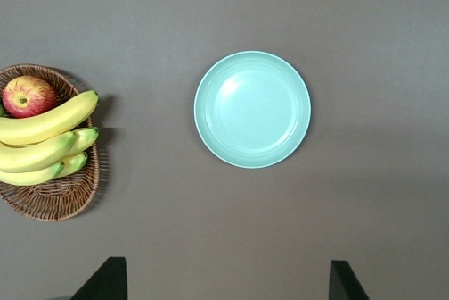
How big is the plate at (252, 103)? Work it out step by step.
True size: about 19.9 cm
Edge pixels: (252, 51), (252, 168)
Size in the image = 168 - 51 = 117 px
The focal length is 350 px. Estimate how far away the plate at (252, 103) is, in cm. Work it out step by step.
Depth = focal length * true size / size in the image = 350 * 19.9 / 117 = 59.5 cm
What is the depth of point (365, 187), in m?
0.631
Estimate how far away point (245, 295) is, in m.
0.677
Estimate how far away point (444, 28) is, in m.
0.579
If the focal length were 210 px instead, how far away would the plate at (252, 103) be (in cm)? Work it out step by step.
Depth = focal length * true size / size in the image = 210 * 19.9 / 117 = 35.7 cm
